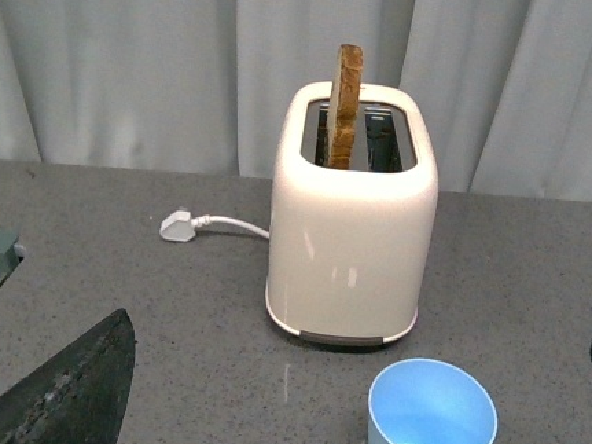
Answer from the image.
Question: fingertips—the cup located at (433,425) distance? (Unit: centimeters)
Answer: 30.6 cm

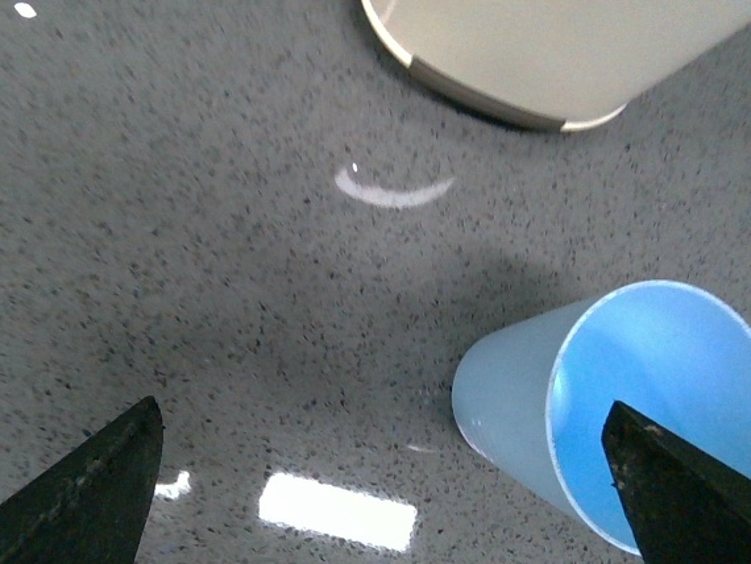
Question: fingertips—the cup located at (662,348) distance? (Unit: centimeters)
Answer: 12.7 cm

